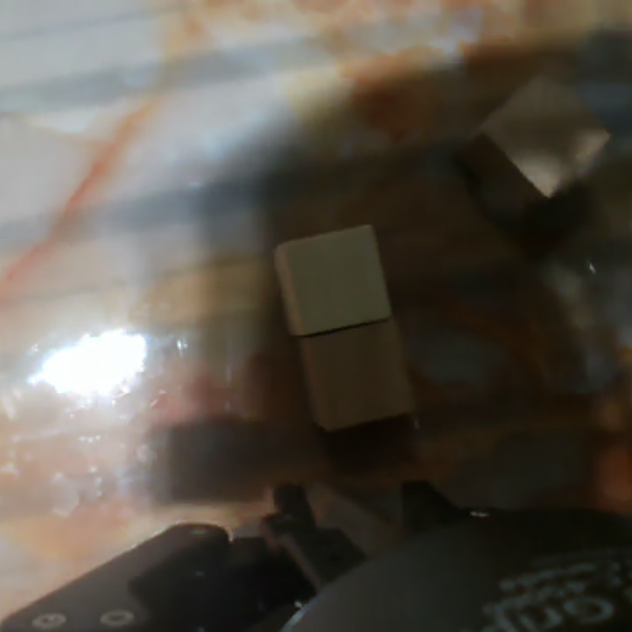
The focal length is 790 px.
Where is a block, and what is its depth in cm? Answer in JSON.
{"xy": [329, 264], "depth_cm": 24.9}
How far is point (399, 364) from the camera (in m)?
0.251
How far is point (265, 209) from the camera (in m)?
0.279
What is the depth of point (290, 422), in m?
0.278
